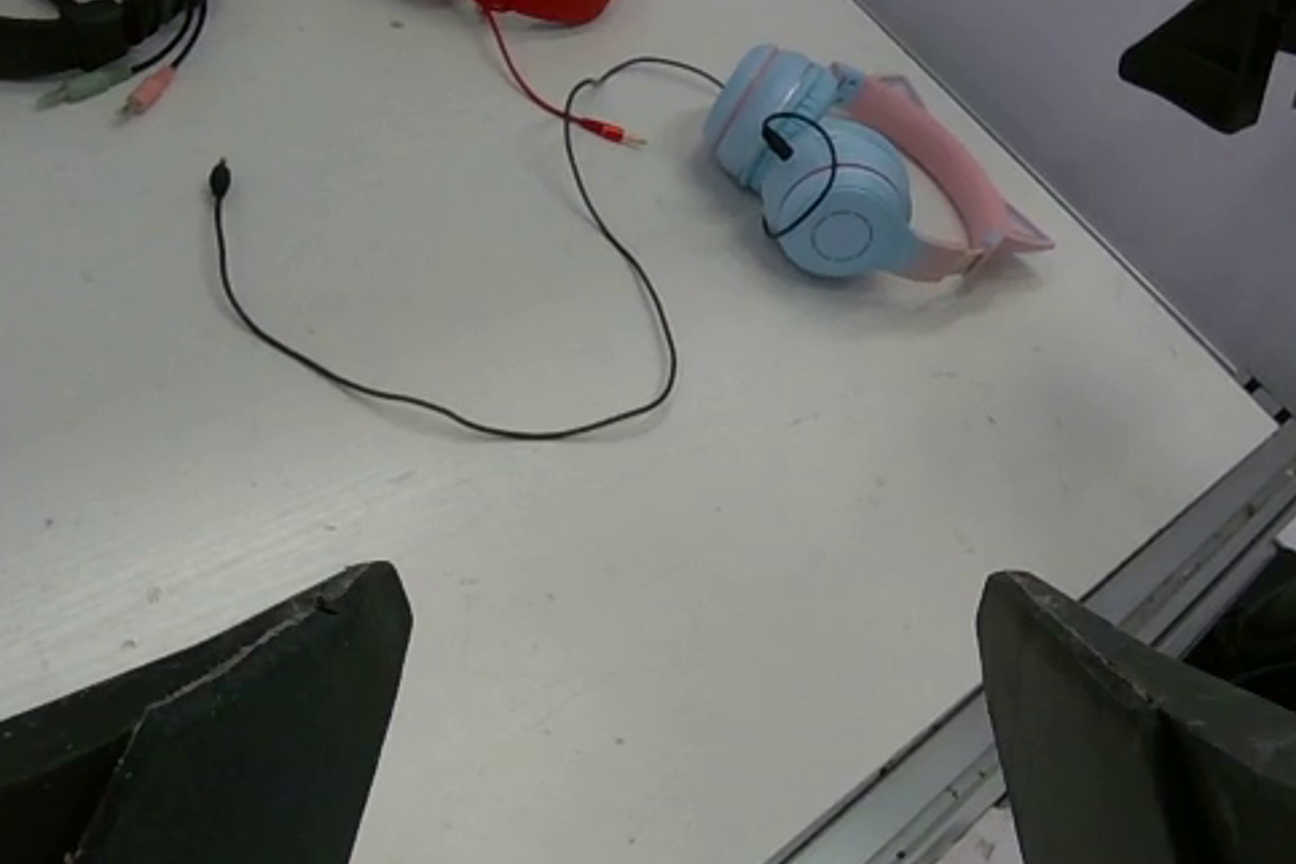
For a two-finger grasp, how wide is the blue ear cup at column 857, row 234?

~7.8 cm

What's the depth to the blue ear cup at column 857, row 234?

~56.9 cm

